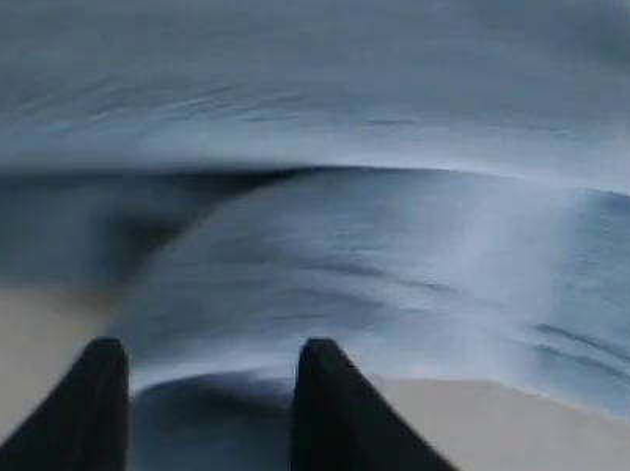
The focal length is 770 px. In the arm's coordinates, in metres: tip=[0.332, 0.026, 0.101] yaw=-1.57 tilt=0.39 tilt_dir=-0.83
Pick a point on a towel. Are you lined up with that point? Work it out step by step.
Towel: at (120, 120)
Where the gripper would land: (105, 270)
Error right in the picture ≈ 0.000 m
Error up in the picture ≈ 0.042 m
Picture right, in the arm's axes = (cos(yaw), sin(yaw)) = (cos(-1.57), sin(-1.57)) = (0.001, -1.000)
Picture up, in the arm's axes = (-sin(yaw), cos(yaw)) = (1.000, 0.001)
Move = error right × picture right + error up × picture up = 0.000 × (0.001, -1.000) + 0.042 × (1.000, 0.001) = (0.042, 0.000) m
Goal = tip + move = (0.332, 0.026) + (0.042, 0.000) = (0.374, 0.026) m
Distance to move = √(0.042² + 0.000²) = 0.042 m
Lined up (within 0.02 m)? 0.042 ≥ 0.02, so no
